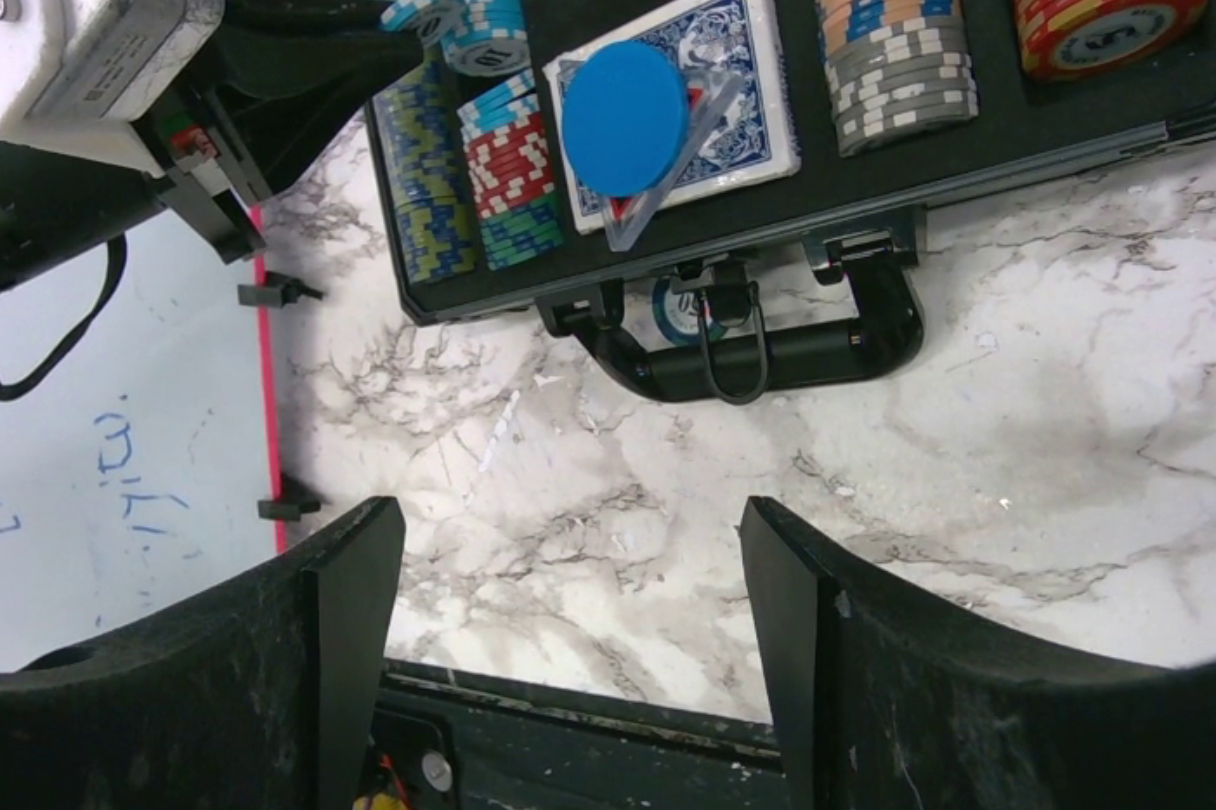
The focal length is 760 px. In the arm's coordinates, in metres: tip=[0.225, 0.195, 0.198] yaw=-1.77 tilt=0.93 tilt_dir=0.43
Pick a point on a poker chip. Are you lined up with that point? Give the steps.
Poker chip: pixel (1085, 33)
Spot straight below the gripper: (884, 400)
Gap right in the image ~ 0.065 m
Gap up in the image ~ 0.107 m
Image right, in the arm's axes = (cos(yaw), sin(yaw)) = (cos(-1.77), sin(-1.77)) = (-0.198, -0.980)
Image up, in the arm's axes = (-sin(yaw), cos(yaw)) = (0.980, -0.198)
Move = gap right * image right + gap up * image up = 0.065 * (-0.198, -0.980) + 0.107 * (0.980, -0.198) = (0.092, -0.085) m
Goal = tip + move = (0.225, 0.195) + (0.092, -0.085) = (0.317, 0.110) m
Length of the move = sqrt(0.092**2 + (-0.085)**2) = 0.125 m
Lined up (within 0.02 m)? 0.125 >= 0.02, so no
